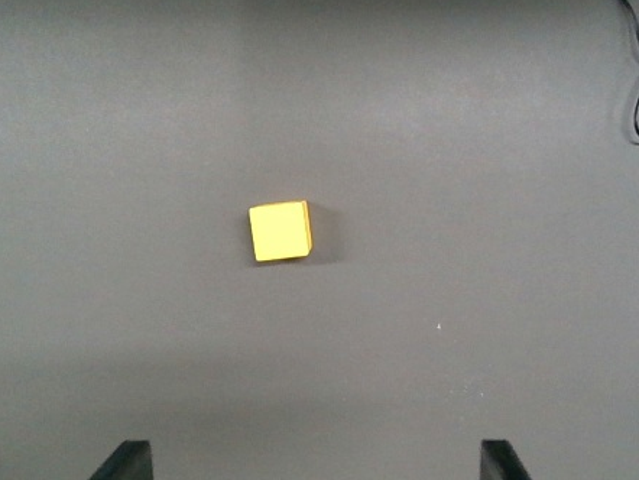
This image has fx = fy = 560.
distance from camera to the block @ column 278, row 233?
=> 520 mm
distance from camera to the point at column 492, row 273?
=> 563 mm
distance from camera to the point at column 461, row 65?
=> 547 mm
distance from camera to the point at column 52, row 263?
=> 582 mm
distance from camera to the point at column 125, row 369?
=> 589 mm
distance from camera to the point at column 529, row 20?
=> 541 mm
